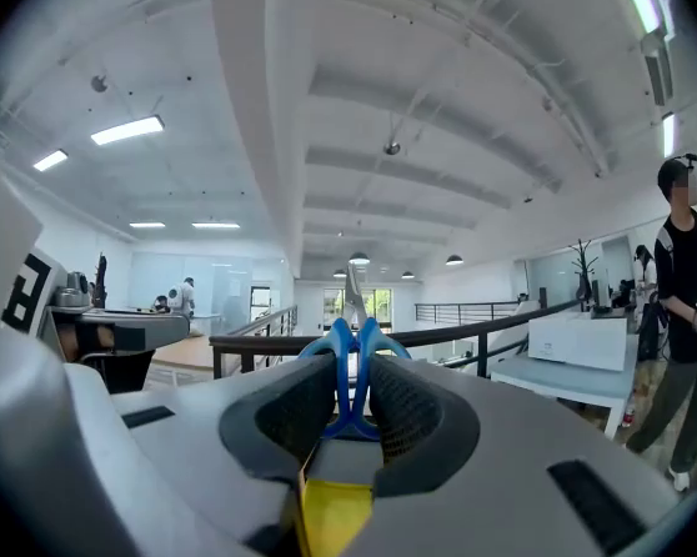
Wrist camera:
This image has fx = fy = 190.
1. Compute the depth of the point at (324, 189) in camera coordinates.
Options: 3.93 m | 35.21 m | 16.96 m | 8.17 m
3.93 m
2. Depth reading at the point at (264, 155)?
Options: 1.10 m | 0.62 m
1.10 m
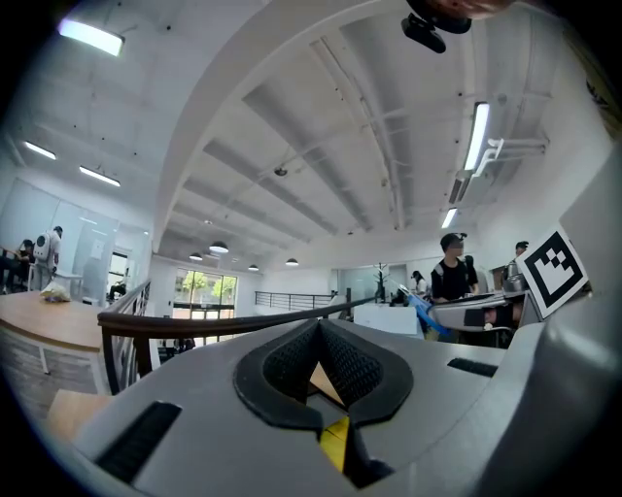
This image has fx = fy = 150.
3. Compute the depth of the point at (386, 167) in camera coordinates.
Options: 5.28 m | 2.34 m | 3.52 m | 7.94 m
2.34 m
4. Depth reading at the point at (393, 138)?
Options: 1.92 m | 1.10 m
1.92 m
